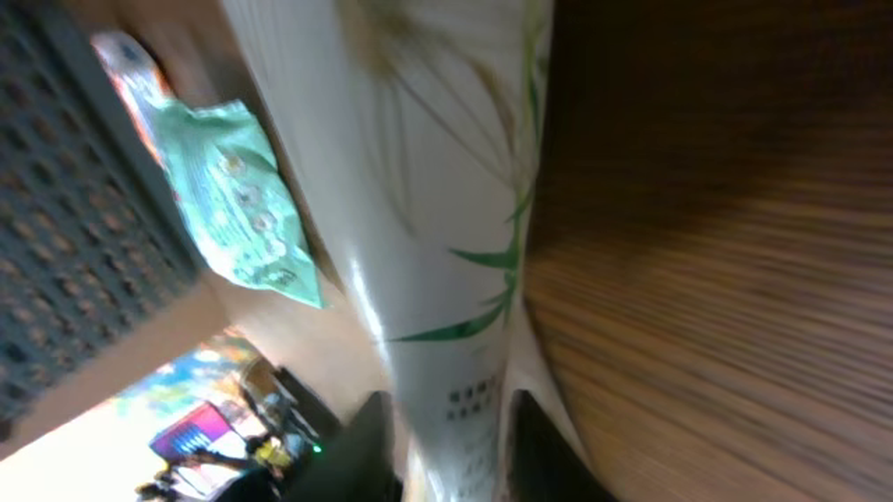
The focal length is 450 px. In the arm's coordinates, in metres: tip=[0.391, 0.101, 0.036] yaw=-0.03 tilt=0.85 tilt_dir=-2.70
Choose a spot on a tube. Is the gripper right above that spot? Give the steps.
Tube: pixel (420, 209)
Going straight down, the gripper lands at: (441, 415)
Offset right in the picture ≈ -0.011 m
Offset up in the picture ≈ 0.046 m
Picture right, in the arm's axes = (cos(yaw), sin(yaw)) = (cos(-0.03), sin(-0.03)) = (1.000, -0.030)
Picture up, in the arm's axes = (-sin(yaw), cos(yaw)) = (0.030, 1.000)
Move = offset right * picture right + offset up * picture up = -0.011 * (1.000, -0.030) + 0.046 * (0.030, 1.000) = (-0.010, 0.046) m
New position = tip + move = (0.391, 0.101) + (-0.010, 0.046) = (0.381, 0.147) m
Length of the move = sqrt((-0.010)^2 + 0.046^2) = 0.047 m
Lined up (within 0.02 m)? 0.047 >= 0.02, so no
